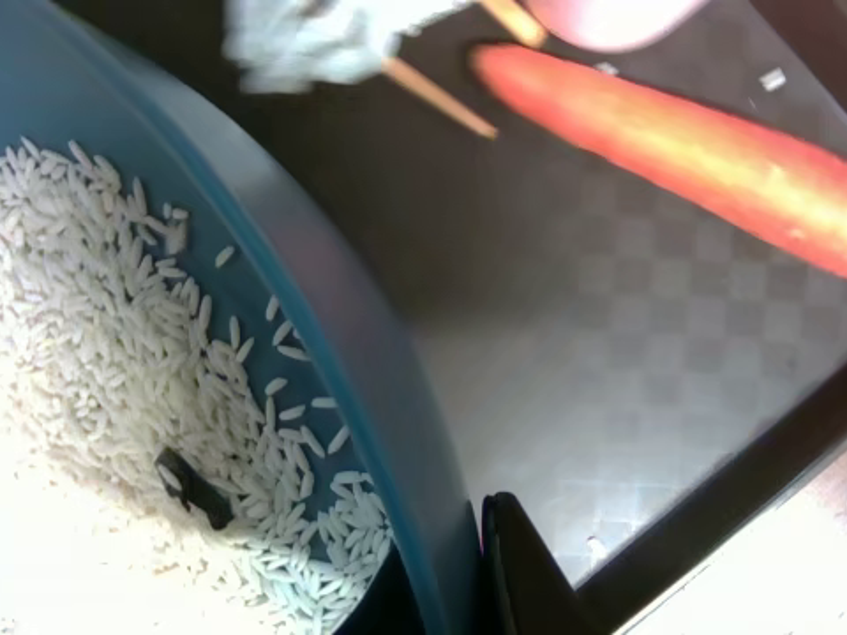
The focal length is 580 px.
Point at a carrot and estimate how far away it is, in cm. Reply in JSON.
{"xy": [802, 196], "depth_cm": 15.4}
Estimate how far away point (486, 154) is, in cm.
18.1
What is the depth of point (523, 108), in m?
0.172
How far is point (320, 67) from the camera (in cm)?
16.0
